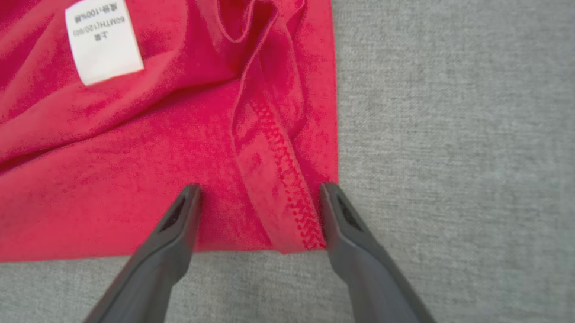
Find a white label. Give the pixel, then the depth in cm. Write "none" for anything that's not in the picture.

(103, 36), 10.4cm

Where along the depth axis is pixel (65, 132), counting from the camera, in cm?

11.3

